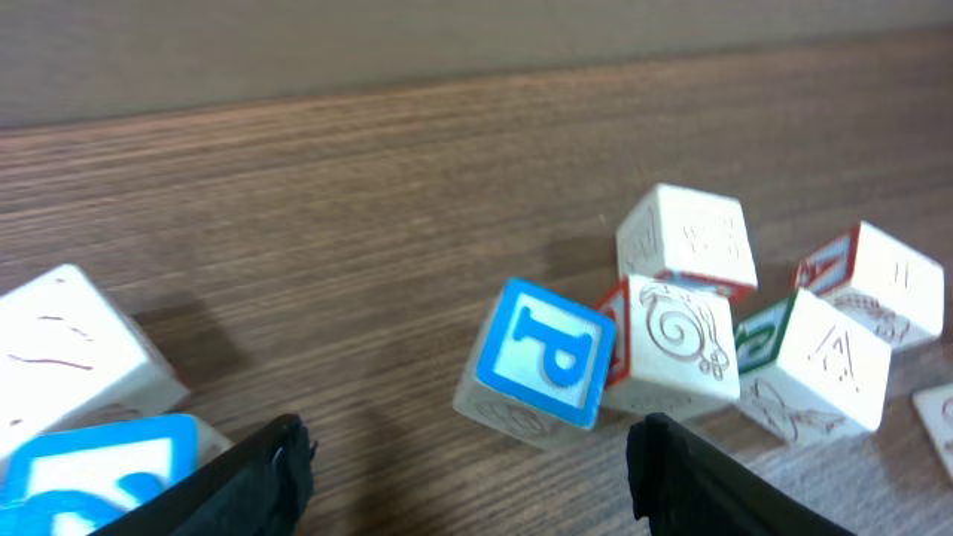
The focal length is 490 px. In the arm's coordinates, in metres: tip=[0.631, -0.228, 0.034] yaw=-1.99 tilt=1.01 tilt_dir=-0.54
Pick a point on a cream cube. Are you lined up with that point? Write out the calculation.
Cream cube: pixel (865, 273)
Spot straight below the gripper: (442, 473)
Gap right in the image ≈ 0.129 m
Gap up in the image ≈ 0.059 m
Image right, in the arm's axes = (cos(yaw), sin(yaw)) = (cos(-1.99), sin(-1.99)) = (-0.407, -0.913)
Image up, in the arm's axes = (-sin(yaw), cos(yaw)) = (0.913, -0.407)
Move = gap right × image right + gap up × image up = 0.129 × (-0.407, -0.913) + 0.059 × (0.913, -0.407) = (0.001, -0.142) m
Goal = tip + move = (0.631, -0.228) + (0.001, -0.142) = (0.632, -0.370) m
Distance to move = √(0.001² + (-0.142)²) = 0.142 m
Lined up (within 0.02 m)? 0.142 ≥ 0.02, so no
